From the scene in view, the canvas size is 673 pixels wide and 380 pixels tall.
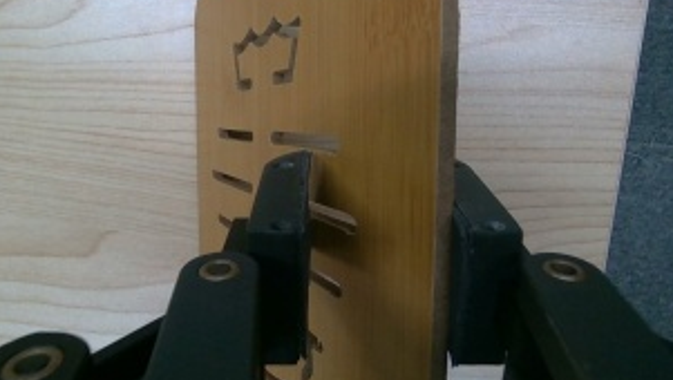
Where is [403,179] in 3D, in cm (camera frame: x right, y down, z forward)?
(1.0, -0.2, 7.7)

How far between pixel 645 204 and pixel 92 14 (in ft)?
2.935

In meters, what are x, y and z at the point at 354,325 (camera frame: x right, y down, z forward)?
(0.003, 0.025, 0.091)

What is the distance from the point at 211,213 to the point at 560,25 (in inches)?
5.76

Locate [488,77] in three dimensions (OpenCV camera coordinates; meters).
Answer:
(0.056, -0.042, 0.179)

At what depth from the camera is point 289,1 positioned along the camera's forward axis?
0.108 metres

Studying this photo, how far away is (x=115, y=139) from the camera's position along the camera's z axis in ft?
0.653

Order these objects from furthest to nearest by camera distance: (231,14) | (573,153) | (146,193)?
(146,193) > (573,153) > (231,14)

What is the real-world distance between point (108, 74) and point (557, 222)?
0.614 ft

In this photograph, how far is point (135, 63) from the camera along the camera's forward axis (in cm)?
19.3

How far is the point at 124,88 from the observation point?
195 millimetres

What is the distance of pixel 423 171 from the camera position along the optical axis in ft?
0.241

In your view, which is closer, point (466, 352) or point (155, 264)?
point (466, 352)

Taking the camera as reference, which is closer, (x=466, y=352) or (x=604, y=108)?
(x=466, y=352)

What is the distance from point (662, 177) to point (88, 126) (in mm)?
898

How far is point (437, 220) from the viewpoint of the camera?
0.238 ft

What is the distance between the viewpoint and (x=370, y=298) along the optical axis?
8.6cm

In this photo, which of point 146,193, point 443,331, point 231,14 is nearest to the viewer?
point 443,331

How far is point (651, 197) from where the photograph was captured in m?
0.828

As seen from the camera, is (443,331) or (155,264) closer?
(443,331)

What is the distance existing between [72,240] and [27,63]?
0.077 metres

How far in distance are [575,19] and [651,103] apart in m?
0.772

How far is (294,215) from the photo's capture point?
0.077m
